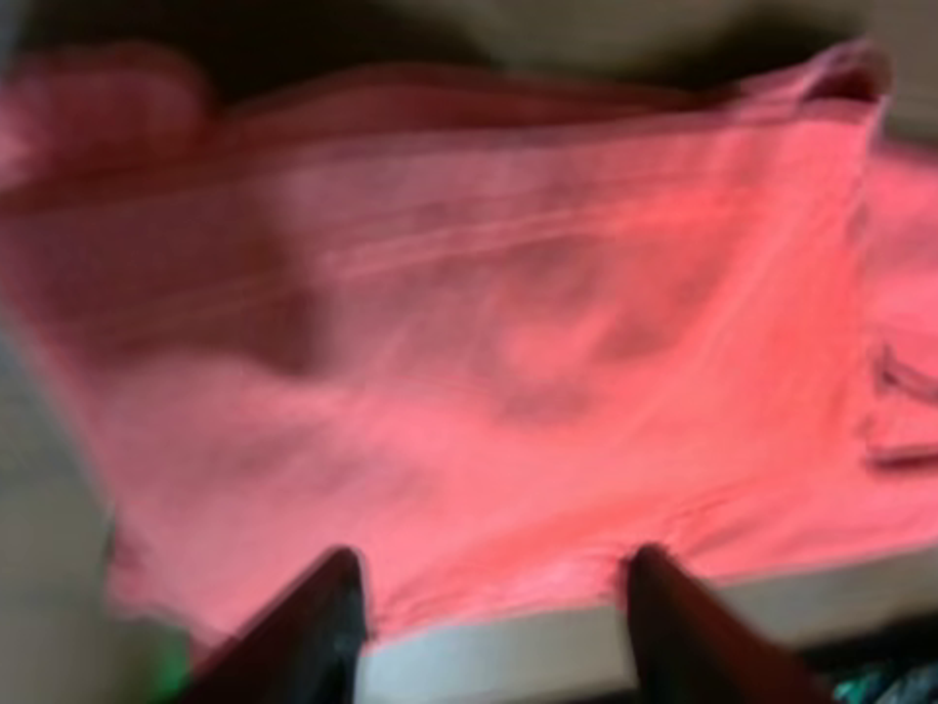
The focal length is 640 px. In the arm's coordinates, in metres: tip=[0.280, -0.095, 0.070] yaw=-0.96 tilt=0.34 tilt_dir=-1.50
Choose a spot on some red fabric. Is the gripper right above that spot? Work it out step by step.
Red fabric: pixel (440, 323)
Going straight down, the gripper lands at: (416, 359)
Error right in the image ≈ 0.007 m
Error up in the image ≈ 0.008 m
Image right, in the arm's axes = (cos(yaw), sin(yaw)) = (cos(-0.96), sin(-0.96)) = (0.574, -0.819)
Image up, in the arm's axes = (-sin(yaw), cos(yaw)) = (0.819, 0.574)
Move = error right × image right + error up × image up = 0.007 × (0.574, -0.819) + 0.008 × (0.819, 0.574) = (0.011, -0.001) m
Target = tip + move = (0.280, -0.095) + (0.011, -0.001) = (0.291, -0.096) m
Distance to move = √(0.011² + (-0.001)²) = 0.011 m
Lined up (within 0.02 m)? 0.011 < 0.02, so yes
